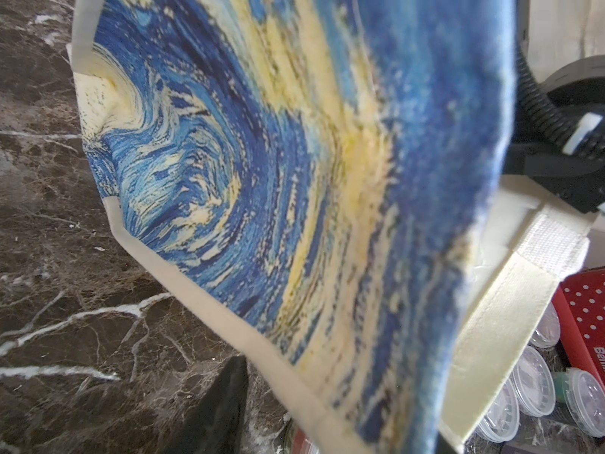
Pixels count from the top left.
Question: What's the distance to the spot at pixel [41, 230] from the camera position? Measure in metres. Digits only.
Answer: 0.206

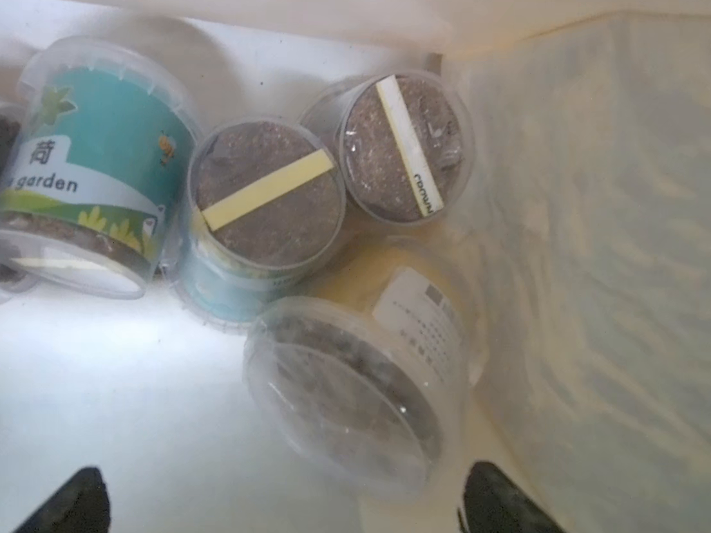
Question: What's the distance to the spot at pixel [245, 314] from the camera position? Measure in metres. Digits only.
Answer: 0.158

